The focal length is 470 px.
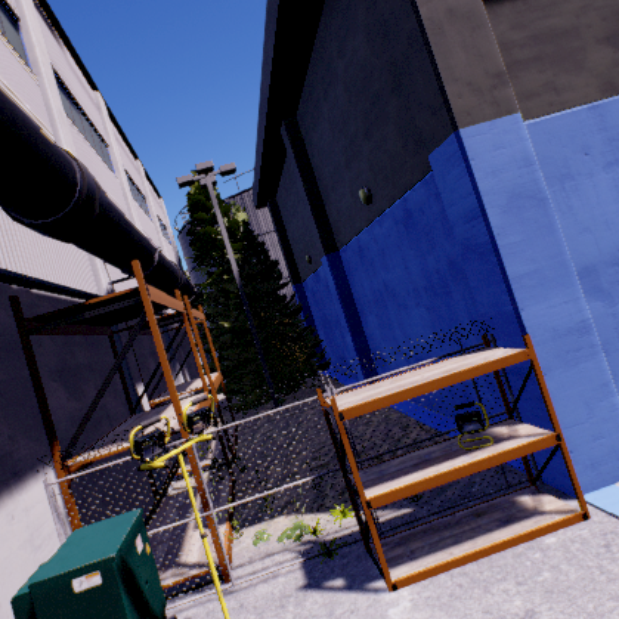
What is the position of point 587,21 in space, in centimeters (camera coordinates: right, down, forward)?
(417, -439, 738)

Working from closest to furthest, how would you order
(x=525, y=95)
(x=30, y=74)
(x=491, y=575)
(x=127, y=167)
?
1. (x=491, y=575)
2. (x=525, y=95)
3. (x=30, y=74)
4. (x=127, y=167)

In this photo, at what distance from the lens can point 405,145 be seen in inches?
359

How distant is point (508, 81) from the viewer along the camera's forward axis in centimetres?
659

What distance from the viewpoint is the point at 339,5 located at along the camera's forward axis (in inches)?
395

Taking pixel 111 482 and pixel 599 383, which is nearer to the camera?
pixel 599 383

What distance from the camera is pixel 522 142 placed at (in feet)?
21.6

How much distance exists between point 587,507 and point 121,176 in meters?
19.2

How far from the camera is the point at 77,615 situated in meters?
4.61

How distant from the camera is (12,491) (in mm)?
5353

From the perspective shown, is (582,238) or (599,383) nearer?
(599,383)

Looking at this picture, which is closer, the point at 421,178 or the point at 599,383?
the point at 599,383

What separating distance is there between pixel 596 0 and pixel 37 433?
10.4 m

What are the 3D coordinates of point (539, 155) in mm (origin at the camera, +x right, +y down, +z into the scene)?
(3347, -2273, 7148)

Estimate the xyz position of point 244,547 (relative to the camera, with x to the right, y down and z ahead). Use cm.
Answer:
(-109, 384, 771)

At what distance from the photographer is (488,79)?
655cm

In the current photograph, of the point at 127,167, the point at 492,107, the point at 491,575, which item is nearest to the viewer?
the point at 491,575

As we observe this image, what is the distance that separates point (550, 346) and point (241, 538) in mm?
5721

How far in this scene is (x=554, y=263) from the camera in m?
6.54

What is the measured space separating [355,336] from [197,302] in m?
10.5

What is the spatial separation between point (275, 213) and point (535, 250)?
20870 millimetres

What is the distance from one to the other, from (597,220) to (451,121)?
2.71 meters

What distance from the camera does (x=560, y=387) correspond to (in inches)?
254
